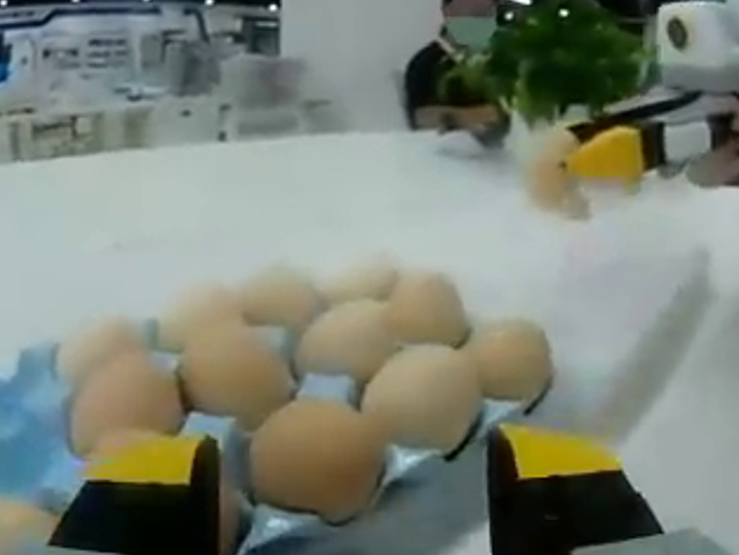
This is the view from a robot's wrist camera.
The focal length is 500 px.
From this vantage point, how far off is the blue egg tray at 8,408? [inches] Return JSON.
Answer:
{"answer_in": 7}
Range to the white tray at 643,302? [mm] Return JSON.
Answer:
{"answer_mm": 287}
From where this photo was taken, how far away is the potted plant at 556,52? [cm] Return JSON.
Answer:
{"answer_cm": 72}
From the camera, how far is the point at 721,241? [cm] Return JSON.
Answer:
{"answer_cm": 50}
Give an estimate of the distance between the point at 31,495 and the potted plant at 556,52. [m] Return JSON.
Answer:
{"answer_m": 0.84}
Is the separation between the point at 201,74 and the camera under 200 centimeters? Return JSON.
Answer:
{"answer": false}
